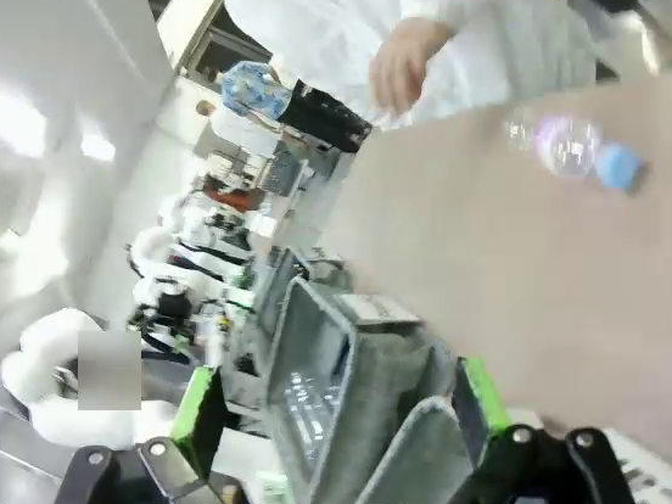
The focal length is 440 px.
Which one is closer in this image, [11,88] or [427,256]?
[427,256]

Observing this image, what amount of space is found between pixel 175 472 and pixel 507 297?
35.6 cm

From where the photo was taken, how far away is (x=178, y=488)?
83 mm

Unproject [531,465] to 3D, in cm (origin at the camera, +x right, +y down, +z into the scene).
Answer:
(4.6, 5.0, 8.7)

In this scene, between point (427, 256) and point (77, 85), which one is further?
point (77, 85)

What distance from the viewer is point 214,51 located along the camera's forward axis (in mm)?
5328

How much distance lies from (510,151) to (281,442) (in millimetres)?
480

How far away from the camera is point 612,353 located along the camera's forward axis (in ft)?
0.834

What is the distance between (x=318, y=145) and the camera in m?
5.194

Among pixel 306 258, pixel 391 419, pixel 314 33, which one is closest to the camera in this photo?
pixel 391 419

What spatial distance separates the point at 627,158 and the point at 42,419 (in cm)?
121.3

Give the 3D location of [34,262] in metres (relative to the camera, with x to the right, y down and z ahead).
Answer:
(-2.792, 0.106, 3.405)

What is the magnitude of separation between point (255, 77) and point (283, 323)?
3891mm

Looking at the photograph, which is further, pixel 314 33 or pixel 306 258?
pixel 306 258

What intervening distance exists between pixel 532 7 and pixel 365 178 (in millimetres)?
495

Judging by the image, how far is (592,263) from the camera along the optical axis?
303mm

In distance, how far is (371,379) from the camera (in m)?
0.388

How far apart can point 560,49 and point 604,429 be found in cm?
56.8

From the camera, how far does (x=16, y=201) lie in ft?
8.845

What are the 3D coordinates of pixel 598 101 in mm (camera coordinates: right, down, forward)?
(252, -143, 352)

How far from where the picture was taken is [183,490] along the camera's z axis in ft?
0.272

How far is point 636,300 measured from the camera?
0.826 ft

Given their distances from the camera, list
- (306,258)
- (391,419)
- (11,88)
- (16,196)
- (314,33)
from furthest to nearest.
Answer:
(16,196) → (11,88) → (306,258) → (314,33) → (391,419)
